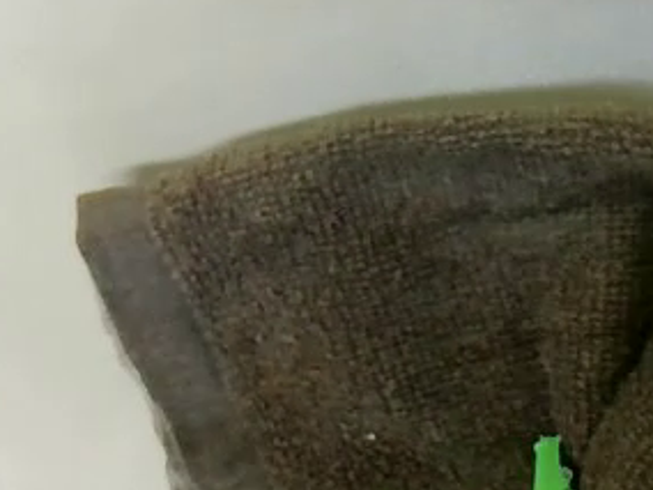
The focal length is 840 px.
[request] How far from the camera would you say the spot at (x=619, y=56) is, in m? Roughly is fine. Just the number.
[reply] 0.13
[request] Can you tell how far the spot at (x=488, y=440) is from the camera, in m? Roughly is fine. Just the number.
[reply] 0.14
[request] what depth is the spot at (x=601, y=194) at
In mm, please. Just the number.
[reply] 123
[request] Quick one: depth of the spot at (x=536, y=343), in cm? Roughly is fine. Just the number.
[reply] 13
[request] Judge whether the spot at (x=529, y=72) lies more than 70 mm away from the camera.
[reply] Yes.
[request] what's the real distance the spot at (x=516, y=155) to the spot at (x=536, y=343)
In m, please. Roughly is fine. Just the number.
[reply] 0.03
